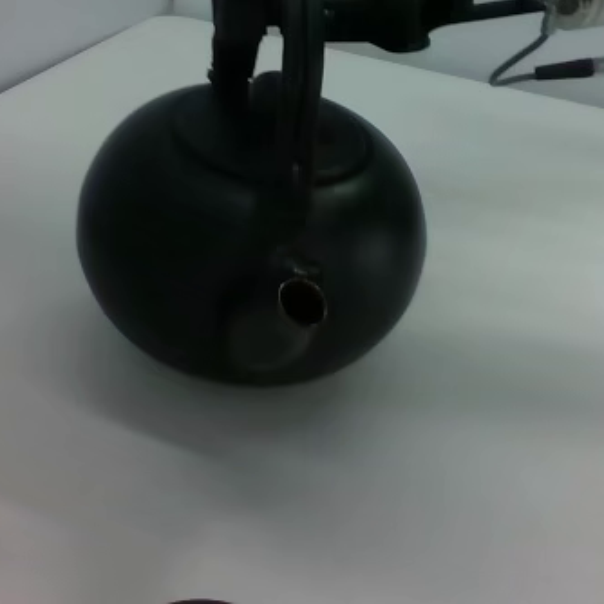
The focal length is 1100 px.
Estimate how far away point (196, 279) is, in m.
0.377
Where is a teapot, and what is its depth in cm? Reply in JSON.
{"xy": [250, 234], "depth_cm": 37.3}
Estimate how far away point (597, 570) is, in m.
0.369
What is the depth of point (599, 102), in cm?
80.6
